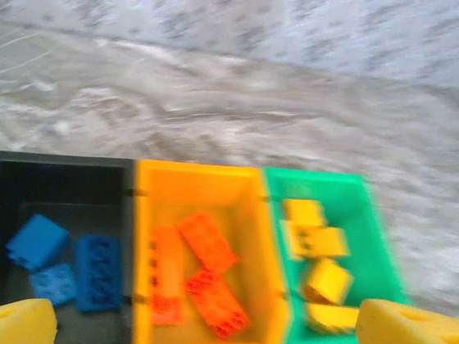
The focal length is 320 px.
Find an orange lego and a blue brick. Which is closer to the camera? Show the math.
Orange lego: pixel (199, 229), depth ≈ 33.4 cm
Blue brick: pixel (38, 243), depth ≈ 27.9 cm
Comparison: 27.9 < 33.4
Closer: blue brick
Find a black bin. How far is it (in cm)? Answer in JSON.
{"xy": [84, 192], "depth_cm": 31.6}
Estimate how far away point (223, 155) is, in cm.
41.5
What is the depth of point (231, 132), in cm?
43.7
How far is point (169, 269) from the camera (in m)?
0.28
